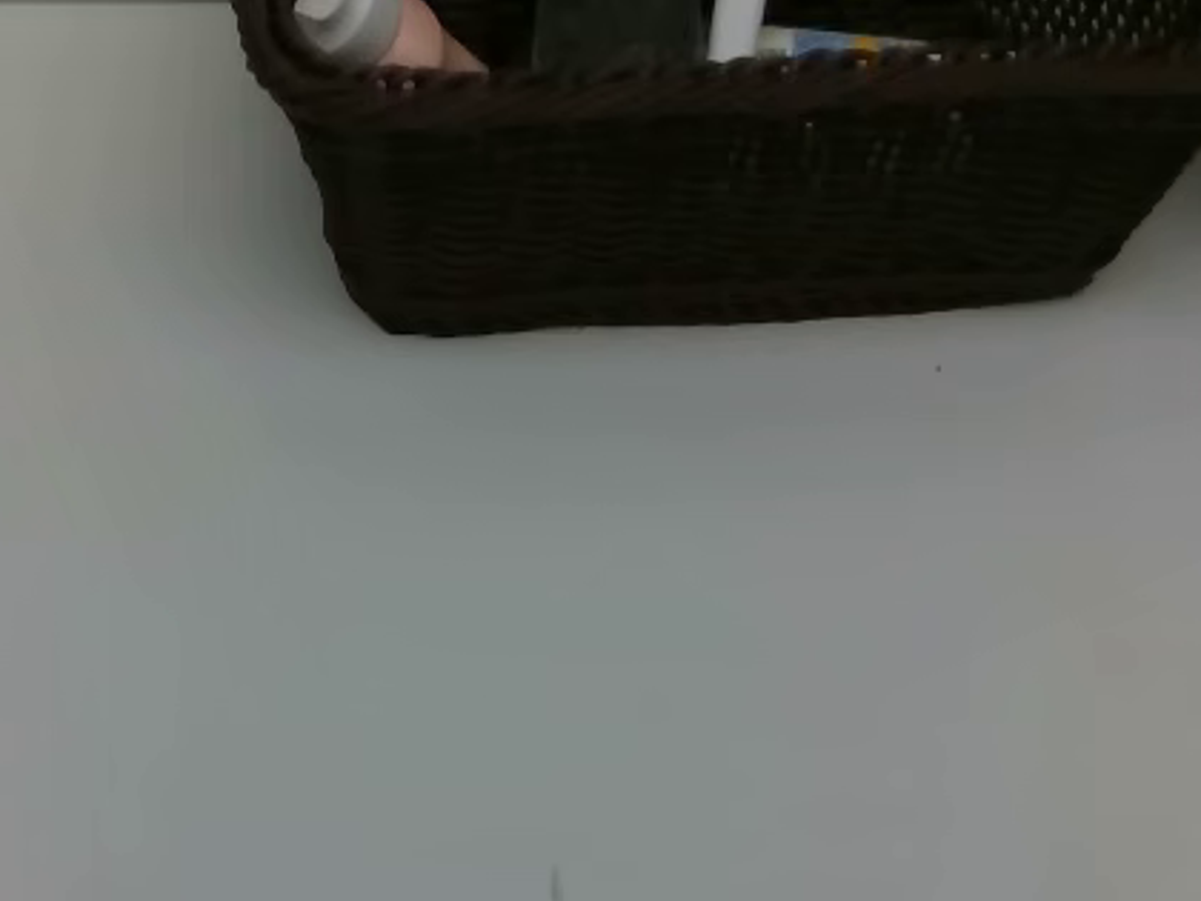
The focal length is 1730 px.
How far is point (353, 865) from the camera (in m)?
0.429
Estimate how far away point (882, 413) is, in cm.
51.9
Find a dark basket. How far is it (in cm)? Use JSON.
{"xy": [736, 207], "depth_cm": 46.6}
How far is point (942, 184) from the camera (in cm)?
46.0
